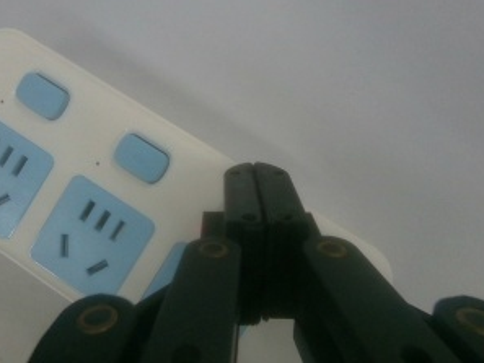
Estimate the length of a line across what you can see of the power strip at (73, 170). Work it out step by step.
Physical span ≈ 6.9 cm
Endpoints: (18, 262), (121, 92)
Span in the image = √((121 - 18)² + (262 - 92)²) = 199 px
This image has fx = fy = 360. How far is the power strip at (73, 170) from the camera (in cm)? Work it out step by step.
Distance from the camera = focal length × physical span / span in the image = 360 × 6.9 / 199 = 12.5 cm
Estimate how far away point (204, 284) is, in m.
0.06
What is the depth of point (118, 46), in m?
0.15
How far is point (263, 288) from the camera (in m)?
0.08
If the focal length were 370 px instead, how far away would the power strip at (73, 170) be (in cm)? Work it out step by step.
Distance from the camera = focal length × physical span / span in the image = 370 × 6.9 / 199 = 12.8 cm
